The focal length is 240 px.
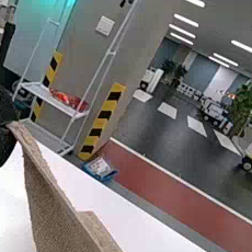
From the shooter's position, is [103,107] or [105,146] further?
[105,146]

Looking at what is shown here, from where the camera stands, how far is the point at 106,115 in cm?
212.4

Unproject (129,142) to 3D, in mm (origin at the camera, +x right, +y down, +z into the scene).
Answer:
(42, 233, 3291)

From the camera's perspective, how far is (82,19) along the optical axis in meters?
1.976

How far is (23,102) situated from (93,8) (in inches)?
43.47

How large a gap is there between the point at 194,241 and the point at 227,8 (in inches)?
193.53

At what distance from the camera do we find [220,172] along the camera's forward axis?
4.174m

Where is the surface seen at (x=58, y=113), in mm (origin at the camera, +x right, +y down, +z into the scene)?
(-640, -120, 2192)

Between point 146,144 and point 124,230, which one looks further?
point 146,144

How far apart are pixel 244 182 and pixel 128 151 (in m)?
2.430

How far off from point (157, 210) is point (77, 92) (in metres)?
1.265

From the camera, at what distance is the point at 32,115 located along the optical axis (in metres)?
2.260

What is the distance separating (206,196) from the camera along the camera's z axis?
2952 millimetres

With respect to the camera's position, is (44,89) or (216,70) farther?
(216,70)

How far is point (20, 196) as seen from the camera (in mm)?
384

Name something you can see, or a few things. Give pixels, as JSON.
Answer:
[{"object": "towel", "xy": [54, 206]}]

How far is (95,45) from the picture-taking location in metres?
1.994

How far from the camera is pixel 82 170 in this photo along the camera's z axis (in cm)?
203.9
